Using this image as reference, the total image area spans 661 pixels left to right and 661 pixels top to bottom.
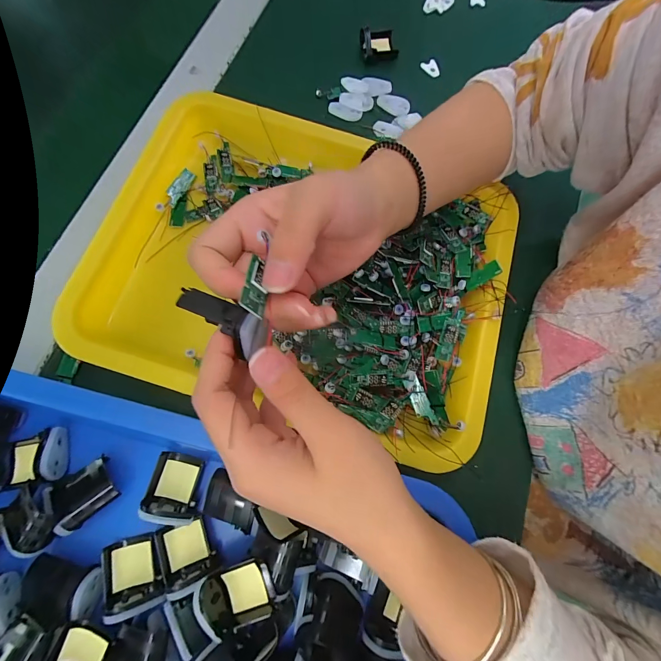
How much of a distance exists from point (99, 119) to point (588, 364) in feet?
5.20

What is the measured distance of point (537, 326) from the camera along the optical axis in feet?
0.85

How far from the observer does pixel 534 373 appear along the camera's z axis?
26.2 centimetres

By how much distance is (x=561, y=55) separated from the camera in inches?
8.40

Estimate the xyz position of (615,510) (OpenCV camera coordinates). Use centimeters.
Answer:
(17.8, 11.2, 20.7)

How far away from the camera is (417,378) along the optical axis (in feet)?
0.84

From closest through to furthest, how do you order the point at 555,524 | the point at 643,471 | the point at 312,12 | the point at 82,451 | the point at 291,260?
1. the point at 291,260
2. the point at 643,471
3. the point at 82,451
4. the point at 555,524
5. the point at 312,12

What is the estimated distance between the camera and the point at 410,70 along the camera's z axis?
463 millimetres

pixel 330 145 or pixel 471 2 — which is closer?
pixel 330 145

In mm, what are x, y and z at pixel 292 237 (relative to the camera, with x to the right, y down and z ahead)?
(-16, -39, 140)

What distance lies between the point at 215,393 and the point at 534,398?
0.801 ft

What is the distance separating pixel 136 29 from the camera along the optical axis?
3.608 feet

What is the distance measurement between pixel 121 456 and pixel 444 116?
0.35 meters

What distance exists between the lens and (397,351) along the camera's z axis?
266 mm

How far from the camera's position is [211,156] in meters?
0.33

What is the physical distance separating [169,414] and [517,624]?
0.743 feet

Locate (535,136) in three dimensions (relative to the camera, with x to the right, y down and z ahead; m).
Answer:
(0.151, -0.142, 0.243)

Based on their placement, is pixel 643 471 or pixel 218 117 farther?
pixel 218 117

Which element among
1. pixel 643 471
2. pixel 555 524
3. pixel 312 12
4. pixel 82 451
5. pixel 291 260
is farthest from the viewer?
pixel 312 12

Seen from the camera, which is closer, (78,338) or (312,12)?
(78,338)

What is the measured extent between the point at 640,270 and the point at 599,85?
0.11 m

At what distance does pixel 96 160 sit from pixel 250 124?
1.35 meters

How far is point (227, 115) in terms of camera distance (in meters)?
0.31
